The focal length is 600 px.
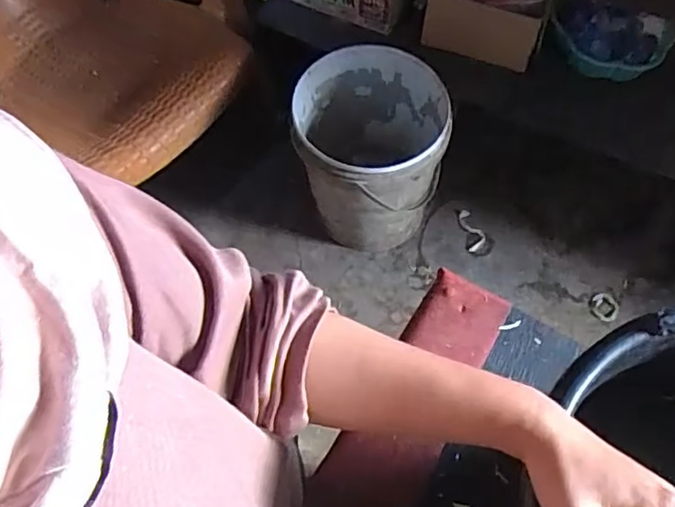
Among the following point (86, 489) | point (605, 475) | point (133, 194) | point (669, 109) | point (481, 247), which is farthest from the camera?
point (481, 247)

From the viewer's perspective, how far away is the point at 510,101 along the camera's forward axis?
1284mm

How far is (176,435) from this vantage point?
25.7 centimetres

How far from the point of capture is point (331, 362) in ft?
1.139

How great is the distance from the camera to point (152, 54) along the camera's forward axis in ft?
4.141

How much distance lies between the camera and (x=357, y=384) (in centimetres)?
34.3

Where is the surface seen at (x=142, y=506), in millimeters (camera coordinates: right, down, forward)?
(-72, 95, 233)

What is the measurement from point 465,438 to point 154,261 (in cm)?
19.5

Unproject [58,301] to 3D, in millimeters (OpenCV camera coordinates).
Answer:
(-97, 17, 221)

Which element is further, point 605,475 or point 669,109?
point 669,109

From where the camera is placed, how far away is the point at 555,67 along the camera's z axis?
1.217 meters

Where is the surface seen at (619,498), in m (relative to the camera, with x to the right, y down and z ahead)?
(0.143, 0.124, 0.287)

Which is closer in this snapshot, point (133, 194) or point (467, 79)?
point (133, 194)

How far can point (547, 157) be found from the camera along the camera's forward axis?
134.7 cm

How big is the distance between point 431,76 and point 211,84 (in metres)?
0.430

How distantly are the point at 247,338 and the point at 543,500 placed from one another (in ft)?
0.601

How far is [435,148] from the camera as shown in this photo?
108.7 cm

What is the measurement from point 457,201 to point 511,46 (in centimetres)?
40.1

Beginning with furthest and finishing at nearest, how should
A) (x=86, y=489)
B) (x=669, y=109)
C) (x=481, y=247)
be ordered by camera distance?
(x=481, y=247) > (x=669, y=109) > (x=86, y=489)

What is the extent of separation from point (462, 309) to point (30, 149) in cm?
44.8

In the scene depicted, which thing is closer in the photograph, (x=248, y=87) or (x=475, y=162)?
(x=248, y=87)

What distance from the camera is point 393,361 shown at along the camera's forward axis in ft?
1.125

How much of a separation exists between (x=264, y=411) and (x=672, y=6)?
3.718ft
